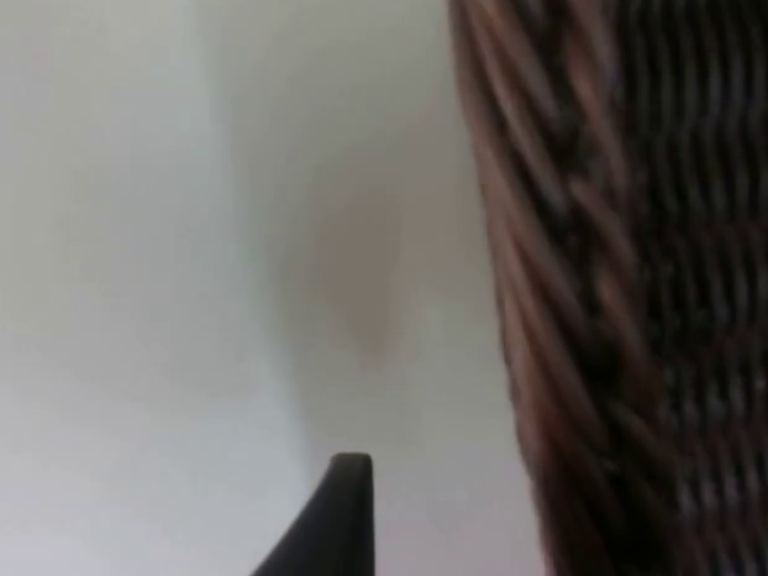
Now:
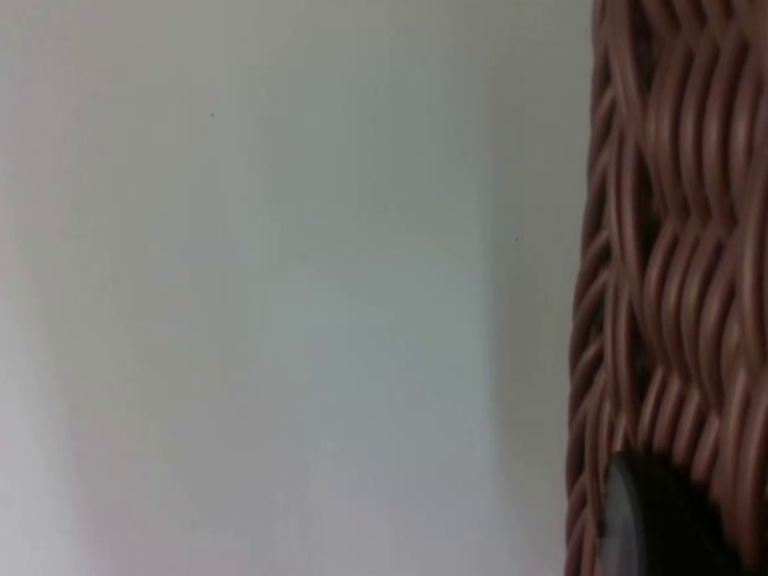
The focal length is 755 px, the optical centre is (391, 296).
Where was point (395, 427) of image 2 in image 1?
out of view
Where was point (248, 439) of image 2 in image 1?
out of view
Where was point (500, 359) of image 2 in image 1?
out of view
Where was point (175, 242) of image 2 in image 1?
out of view
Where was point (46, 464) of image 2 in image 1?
out of view
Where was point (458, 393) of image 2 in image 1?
out of view
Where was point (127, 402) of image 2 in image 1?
out of view
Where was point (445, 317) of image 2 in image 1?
out of view
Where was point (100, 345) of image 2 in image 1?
out of view
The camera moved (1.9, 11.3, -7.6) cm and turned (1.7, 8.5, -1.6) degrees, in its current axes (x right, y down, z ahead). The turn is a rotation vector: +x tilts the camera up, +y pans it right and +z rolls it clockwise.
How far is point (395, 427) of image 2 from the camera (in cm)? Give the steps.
In image 1: out of view, so can't triangulate
Depth by eye ≈ 27.6 cm
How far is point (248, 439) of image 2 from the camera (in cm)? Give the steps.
In image 1: out of view, so can't triangulate
Depth by eye ≈ 25.3 cm
